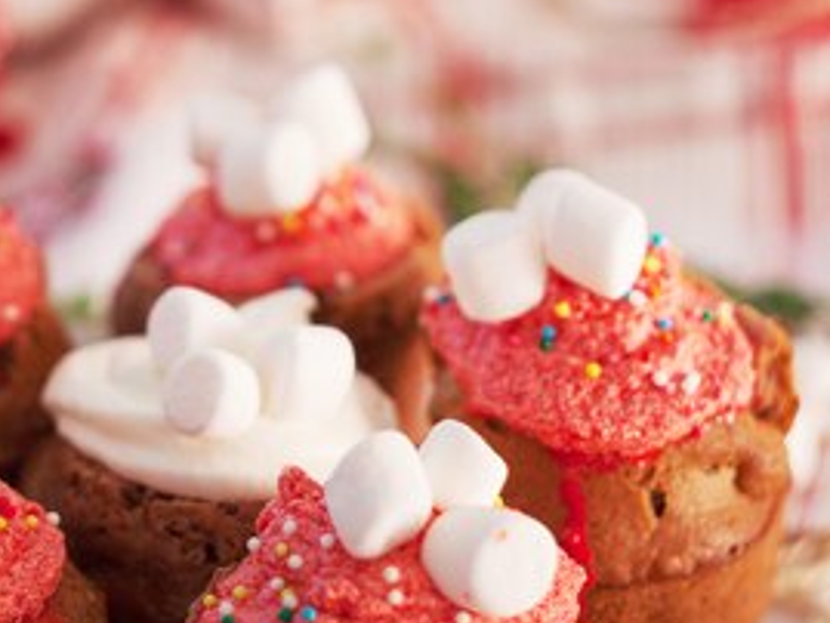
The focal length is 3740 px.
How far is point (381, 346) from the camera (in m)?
0.675
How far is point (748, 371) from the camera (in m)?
0.622
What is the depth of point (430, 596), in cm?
55.6
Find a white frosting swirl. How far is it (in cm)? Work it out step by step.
Location: (183, 461)
Opposite edges: (44, 402), (390, 427)
Size in pixels = sqrt((390 - 44)^2 + (427 - 402)^2) = 347 px
Actual size: about 5.7 cm
Distance = focal length * actual size / size in pixels = 3740 * 5.7 / 347 = 61.4 cm
